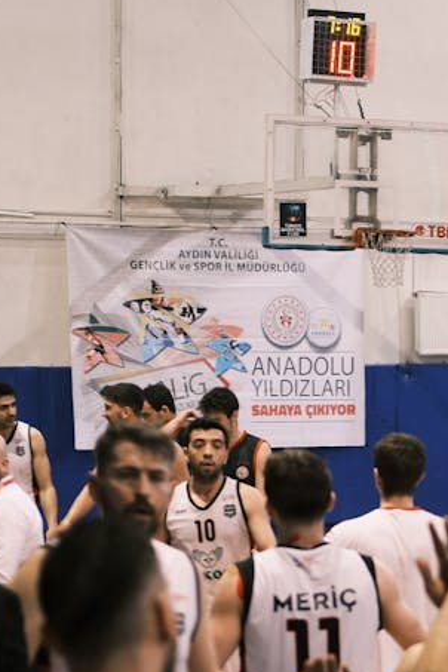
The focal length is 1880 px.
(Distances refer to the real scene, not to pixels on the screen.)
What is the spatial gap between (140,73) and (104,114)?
21.6 inches

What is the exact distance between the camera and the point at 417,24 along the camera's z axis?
19347mm

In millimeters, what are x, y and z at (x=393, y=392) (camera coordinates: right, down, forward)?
(1731, 572, 19114)

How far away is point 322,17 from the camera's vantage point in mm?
16686

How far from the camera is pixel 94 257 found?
17570mm

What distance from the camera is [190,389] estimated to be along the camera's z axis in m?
17.9

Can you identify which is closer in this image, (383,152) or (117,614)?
(117,614)

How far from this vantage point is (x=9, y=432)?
1428cm

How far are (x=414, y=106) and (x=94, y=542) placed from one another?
664 inches

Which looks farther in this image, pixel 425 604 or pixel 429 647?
pixel 425 604

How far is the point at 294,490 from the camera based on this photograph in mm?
6131

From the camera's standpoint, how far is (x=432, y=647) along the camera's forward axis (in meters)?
3.80

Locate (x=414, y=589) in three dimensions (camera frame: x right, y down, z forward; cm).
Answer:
(80, 107, 784)

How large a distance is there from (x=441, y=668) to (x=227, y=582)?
8.52 feet

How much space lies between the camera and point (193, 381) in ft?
58.9

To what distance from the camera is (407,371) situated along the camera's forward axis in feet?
63.0

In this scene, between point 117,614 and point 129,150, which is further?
point 129,150

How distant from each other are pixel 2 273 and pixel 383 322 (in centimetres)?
410

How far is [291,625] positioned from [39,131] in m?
12.0

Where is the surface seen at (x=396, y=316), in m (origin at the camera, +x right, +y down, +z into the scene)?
(1.78, -0.20, 19.34)

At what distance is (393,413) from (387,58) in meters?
3.56

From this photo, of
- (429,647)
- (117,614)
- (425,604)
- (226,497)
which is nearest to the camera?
(117,614)

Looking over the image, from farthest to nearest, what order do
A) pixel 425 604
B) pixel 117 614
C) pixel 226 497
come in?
pixel 226 497, pixel 425 604, pixel 117 614
